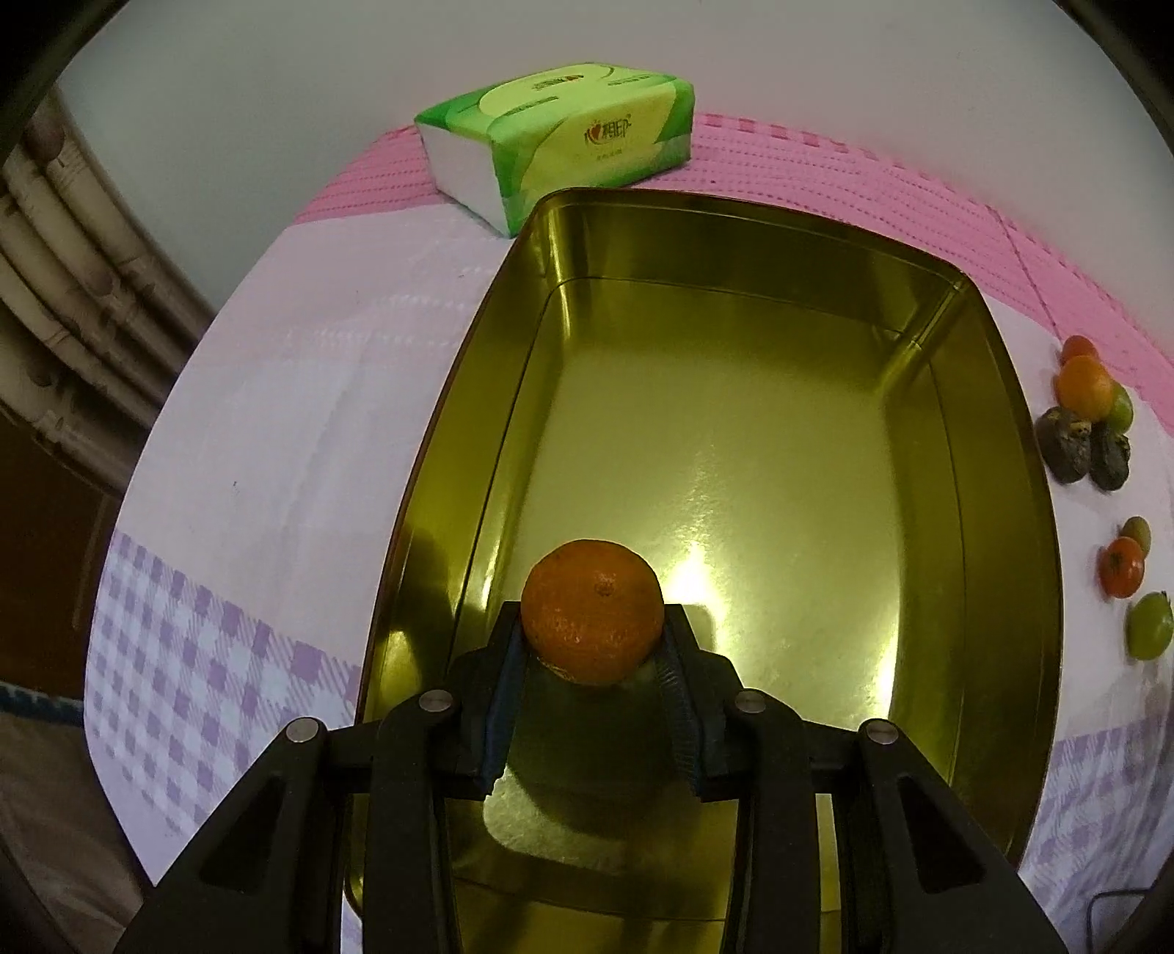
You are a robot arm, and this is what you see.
If an ultrasonic sensor beside the lens pinged both, which echo would return first: the orange mandarin seen at x=593, y=624 or the green tissue pack seen at x=566, y=125? Return JSON. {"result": "the orange mandarin"}
If the gripper is at the image centre, which way, right or left, must it move in the image to get away from the gold-lined tin seen at x=808, y=456? Return JSON. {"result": "left"}
